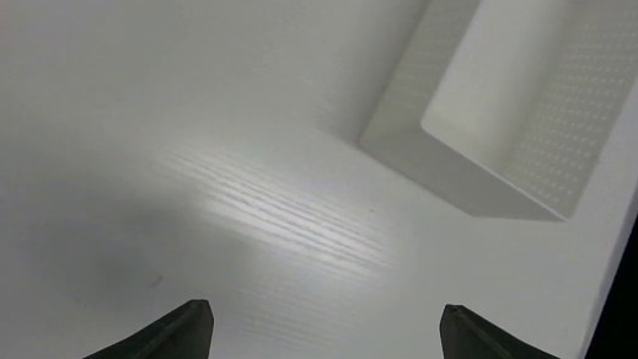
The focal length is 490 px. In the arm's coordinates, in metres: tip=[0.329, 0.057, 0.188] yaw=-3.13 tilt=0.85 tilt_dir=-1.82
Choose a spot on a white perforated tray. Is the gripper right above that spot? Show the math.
White perforated tray: at (421, 107)
Where the gripper would land: (243, 266)
Offset right in the image ≈ 0.092 m
Offset up in the image ≈ 0.097 m
Image right, in the arm's axes = (cos(yaw), sin(yaw)) = (cos(-3.13), sin(-3.13)) = (-1.000, -0.012)
Image up, in the arm's axes = (-sin(yaw), cos(yaw)) = (0.012, -1.000)
Move = offset right × image right + offset up × image up = 0.092 × (-1.000, -0.012) + 0.097 × (0.012, -1.000) = (-0.091, -0.098) m
New position = tip + move = (0.329, 0.057) + (-0.091, -0.098) = (0.238, -0.041) m
Length of the move = √((-0.091)² + (-0.098)²) = 0.134 m
Lined up (within 0.02 m)? 0.134 ≥ 0.02, so no
